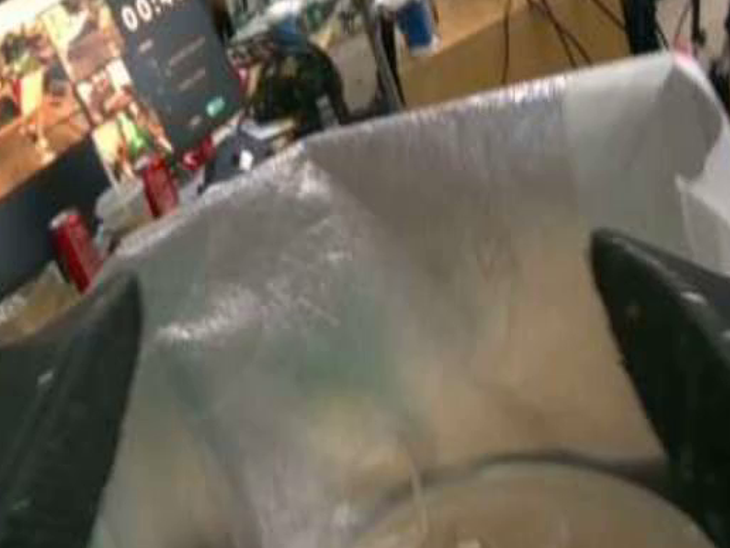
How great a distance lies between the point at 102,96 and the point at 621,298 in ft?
4.17

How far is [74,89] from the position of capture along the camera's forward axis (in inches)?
48.13

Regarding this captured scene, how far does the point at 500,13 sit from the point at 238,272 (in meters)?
1.18

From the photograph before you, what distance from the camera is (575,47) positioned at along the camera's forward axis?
4.692 feet

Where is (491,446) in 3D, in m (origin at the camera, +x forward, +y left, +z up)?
(0.383, -0.068, -0.070)

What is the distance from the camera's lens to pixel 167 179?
1249 mm

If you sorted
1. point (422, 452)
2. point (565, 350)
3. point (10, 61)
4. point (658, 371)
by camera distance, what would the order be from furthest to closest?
point (10, 61)
point (422, 452)
point (565, 350)
point (658, 371)

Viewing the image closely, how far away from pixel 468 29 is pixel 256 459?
117.6 centimetres

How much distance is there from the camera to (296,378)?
39.9cm

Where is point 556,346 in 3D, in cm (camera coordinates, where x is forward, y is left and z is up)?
(34.6, -9.3, -2.6)

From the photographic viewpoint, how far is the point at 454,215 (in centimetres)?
34.4

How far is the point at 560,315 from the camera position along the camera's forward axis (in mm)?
338

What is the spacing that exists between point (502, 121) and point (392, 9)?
47.08 inches

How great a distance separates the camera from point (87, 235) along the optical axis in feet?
4.00

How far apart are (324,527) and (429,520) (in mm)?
66

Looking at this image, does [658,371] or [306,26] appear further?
[306,26]

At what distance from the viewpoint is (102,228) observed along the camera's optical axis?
1.25 m

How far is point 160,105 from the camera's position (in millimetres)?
1327

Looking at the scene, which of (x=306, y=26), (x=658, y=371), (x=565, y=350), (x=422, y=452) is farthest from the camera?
(x=306, y=26)

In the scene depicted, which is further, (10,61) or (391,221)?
(10,61)

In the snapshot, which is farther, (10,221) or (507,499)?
(10,221)

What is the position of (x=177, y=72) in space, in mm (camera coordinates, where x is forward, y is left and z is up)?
(1352, 378, 304)

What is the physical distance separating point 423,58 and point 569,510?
3.816 ft
